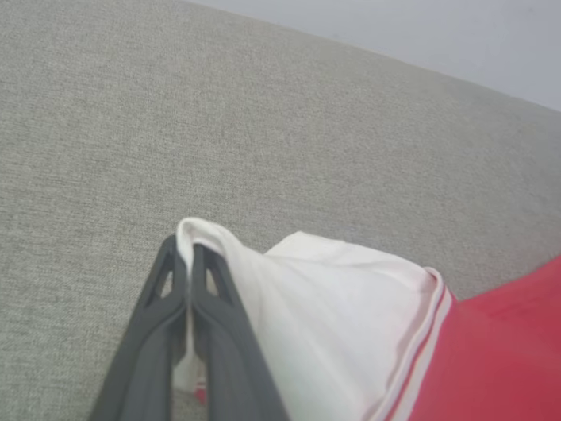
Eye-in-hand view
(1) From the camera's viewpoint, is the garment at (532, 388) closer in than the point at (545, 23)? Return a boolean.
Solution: true
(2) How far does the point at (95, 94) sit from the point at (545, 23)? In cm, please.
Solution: approx. 72.6 centimeters
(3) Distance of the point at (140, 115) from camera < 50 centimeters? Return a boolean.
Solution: true
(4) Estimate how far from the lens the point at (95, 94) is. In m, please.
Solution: approx. 0.225 meters
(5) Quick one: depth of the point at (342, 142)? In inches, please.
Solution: approx. 11.5 inches
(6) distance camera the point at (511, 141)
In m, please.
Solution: approx. 0.412 meters
